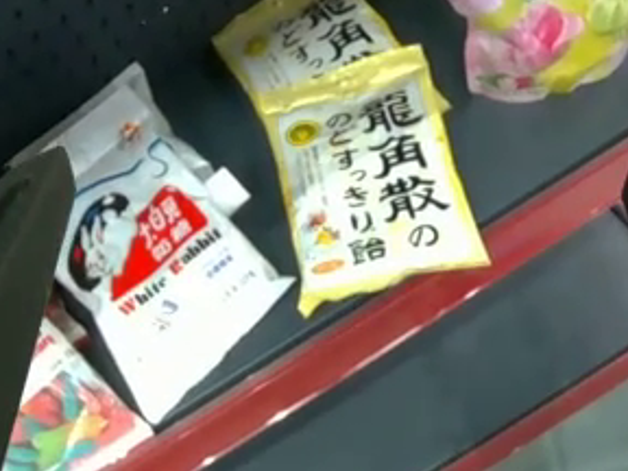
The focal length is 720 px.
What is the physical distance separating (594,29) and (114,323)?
1.276 ft

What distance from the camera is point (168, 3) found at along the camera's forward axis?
0.592 meters

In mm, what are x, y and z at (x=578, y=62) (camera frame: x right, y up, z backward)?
(188, 123, -512)

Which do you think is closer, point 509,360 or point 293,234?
point 293,234

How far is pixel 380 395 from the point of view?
859 millimetres

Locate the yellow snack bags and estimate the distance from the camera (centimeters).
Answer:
[354, 162], 52.0 centimeters

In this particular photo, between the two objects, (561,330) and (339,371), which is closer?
(339,371)

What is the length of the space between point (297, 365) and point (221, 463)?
41.5 cm

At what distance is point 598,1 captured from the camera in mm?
483

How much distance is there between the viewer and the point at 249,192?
55.2 cm

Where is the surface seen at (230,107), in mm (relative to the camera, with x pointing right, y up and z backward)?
(-70, 105, -596)

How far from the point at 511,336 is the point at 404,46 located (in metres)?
0.414

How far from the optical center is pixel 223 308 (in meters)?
0.498

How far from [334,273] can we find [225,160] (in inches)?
5.83

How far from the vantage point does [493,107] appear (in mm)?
545

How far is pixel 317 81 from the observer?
0.566 meters

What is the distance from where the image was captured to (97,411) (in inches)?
19.44

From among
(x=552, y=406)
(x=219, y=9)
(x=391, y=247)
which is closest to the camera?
(x=391, y=247)
